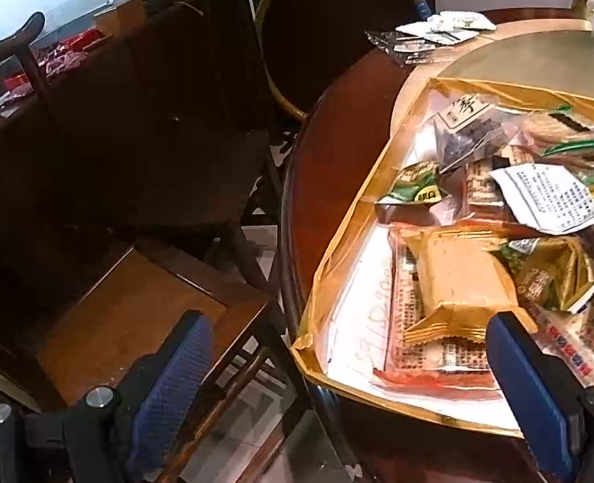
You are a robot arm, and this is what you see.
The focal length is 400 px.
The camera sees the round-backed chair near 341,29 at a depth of 148.4 cm.
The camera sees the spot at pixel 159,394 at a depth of 8.1 cm.
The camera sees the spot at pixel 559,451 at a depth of 5.8 cm.
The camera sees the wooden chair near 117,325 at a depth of 65.4 cm.
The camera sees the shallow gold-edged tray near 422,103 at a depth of 33.6 cm.
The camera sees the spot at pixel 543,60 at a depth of 49.3 cm.
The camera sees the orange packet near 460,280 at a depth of 17.2 cm.
